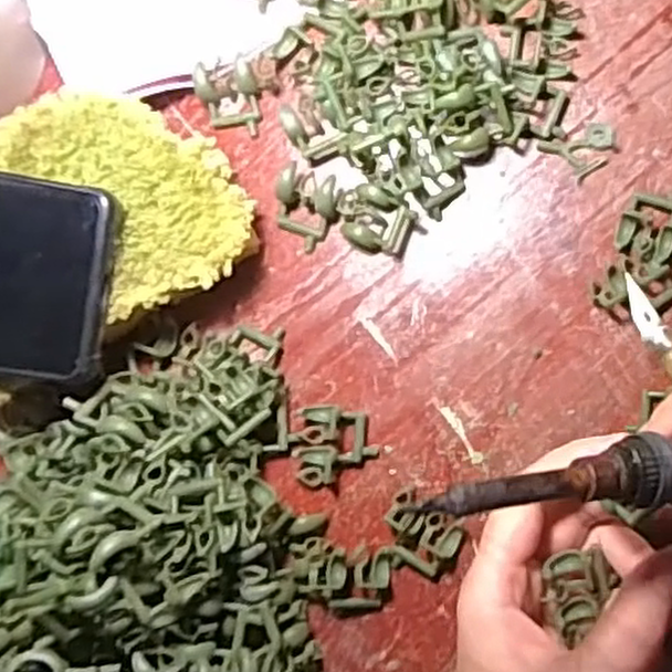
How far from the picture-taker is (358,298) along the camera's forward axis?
36.7 centimetres

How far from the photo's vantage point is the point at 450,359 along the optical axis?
353 mm

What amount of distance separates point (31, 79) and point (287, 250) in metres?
0.141

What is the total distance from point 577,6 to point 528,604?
25.6 centimetres

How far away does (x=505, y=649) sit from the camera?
0.270 metres

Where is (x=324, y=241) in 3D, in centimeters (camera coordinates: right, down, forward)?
(-0.1, -4.2, 37.0)

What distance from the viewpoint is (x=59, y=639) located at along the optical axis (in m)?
0.323

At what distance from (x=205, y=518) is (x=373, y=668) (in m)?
0.101

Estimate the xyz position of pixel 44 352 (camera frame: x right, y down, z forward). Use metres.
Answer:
(-0.105, 0.007, 0.343)

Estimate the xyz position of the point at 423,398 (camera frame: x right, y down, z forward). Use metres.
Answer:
(0.041, 0.028, 0.356)

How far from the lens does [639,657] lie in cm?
23.8

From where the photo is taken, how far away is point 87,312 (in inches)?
13.44

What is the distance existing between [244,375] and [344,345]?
44 millimetres

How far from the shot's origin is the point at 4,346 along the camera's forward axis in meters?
0.346

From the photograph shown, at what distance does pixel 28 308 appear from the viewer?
13.57 inches

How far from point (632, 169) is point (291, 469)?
202 mm

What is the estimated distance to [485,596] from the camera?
0.277m
